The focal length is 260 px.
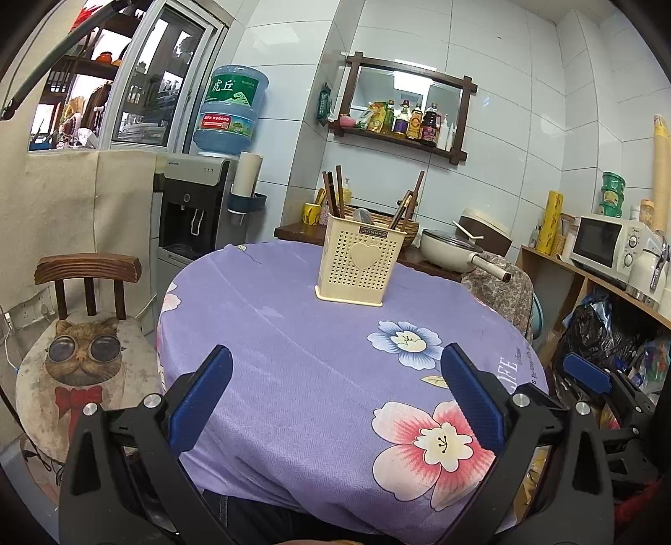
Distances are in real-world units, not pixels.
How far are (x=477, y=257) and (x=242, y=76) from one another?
1.169 metres

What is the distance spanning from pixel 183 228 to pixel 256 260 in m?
0.589

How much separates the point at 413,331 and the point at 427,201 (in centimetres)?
110.2

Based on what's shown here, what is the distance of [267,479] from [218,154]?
41.62 inches

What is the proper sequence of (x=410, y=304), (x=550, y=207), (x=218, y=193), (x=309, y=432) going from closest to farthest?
1. (x=309, y=432)
2. (x=410, y=304)
3. (x=218, y=193)
4. (x=550, y=207)

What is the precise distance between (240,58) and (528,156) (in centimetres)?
172.3

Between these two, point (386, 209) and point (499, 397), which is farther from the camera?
point (386, 209)

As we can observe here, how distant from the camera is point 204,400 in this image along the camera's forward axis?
0.259 ft

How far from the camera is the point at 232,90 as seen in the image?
76.8 centimetres

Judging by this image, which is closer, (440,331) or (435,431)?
(435,431)

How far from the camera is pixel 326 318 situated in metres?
0.417

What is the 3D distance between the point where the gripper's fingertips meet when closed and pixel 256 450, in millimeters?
139

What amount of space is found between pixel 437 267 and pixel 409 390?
0.822 m

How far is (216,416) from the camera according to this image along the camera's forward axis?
0.190 meters

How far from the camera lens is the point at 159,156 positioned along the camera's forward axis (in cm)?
81.7

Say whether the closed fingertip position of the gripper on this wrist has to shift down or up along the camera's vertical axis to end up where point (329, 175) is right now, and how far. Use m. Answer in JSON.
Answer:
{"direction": "up", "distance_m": 0.198}

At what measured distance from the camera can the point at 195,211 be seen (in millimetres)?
900

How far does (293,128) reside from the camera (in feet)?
3.274

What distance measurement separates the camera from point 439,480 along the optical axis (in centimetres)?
15.7

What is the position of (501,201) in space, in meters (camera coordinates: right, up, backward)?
(0.974, 0.405, -1.245)

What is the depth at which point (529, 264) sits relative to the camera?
49.59 inches

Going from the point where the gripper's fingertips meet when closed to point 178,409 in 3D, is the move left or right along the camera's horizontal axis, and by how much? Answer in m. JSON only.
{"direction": "left", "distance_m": 0.049}

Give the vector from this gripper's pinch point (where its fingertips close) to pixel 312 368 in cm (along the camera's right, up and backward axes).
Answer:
(-2.6, -8.0, -15.9)

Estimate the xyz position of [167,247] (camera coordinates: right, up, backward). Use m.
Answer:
(-0.735, 0.103, -0.958)

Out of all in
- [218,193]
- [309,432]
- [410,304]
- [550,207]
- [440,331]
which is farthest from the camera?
[550,207]

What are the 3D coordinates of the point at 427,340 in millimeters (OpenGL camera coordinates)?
(158, -119, -410)

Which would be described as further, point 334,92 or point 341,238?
point 334,92
